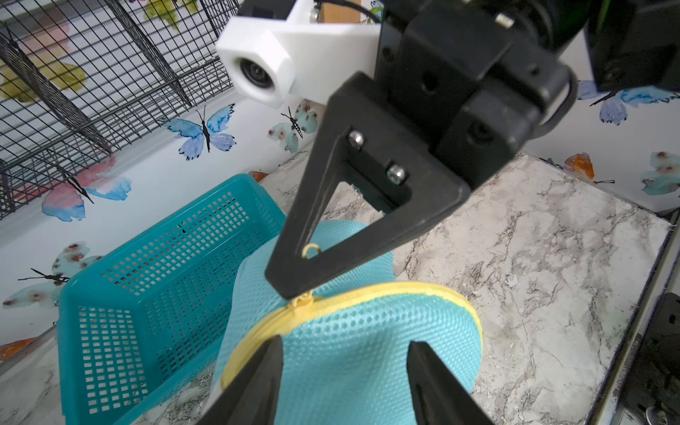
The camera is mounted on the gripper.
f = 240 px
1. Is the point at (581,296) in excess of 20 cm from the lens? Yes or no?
yes
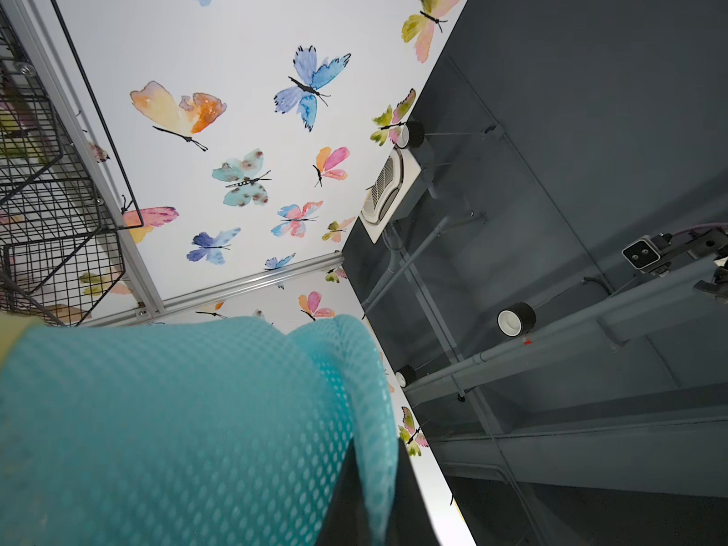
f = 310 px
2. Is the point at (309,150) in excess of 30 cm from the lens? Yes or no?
yes
